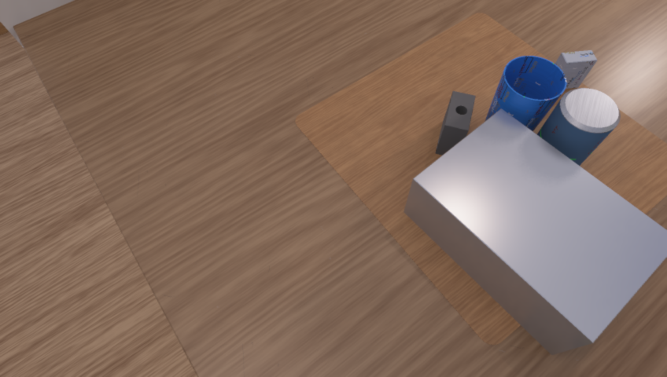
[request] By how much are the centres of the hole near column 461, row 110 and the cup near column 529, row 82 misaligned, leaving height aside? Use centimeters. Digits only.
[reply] 7.8
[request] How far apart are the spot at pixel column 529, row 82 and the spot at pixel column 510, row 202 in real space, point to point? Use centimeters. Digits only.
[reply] 19.9
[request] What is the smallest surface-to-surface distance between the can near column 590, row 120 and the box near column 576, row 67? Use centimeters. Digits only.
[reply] 10.8
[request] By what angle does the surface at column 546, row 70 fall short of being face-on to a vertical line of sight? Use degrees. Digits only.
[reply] 88
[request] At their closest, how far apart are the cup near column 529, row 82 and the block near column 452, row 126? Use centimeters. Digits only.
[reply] 2.3
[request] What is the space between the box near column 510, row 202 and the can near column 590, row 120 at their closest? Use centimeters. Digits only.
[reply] 1.5
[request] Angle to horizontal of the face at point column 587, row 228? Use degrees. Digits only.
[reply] 0
